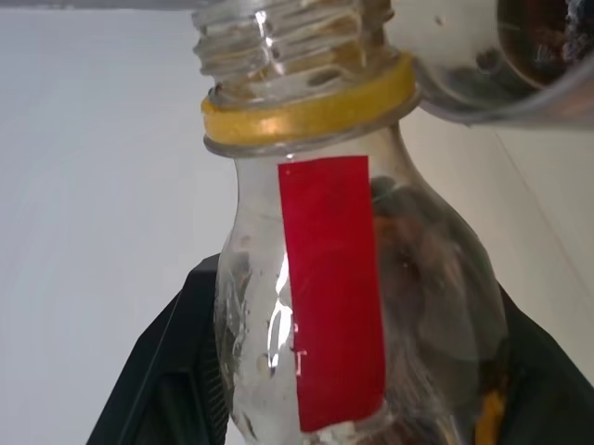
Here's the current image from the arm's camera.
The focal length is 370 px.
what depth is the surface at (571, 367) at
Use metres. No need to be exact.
Approx. 0.06 m

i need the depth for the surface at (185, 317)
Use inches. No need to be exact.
Approx. 3 in

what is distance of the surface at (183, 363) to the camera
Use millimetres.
Approx. 60 mm

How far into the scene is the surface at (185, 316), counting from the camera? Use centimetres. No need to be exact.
Approx. 7 cm

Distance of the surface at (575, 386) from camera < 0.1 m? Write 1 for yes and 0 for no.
1

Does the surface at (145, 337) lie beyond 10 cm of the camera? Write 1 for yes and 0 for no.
0

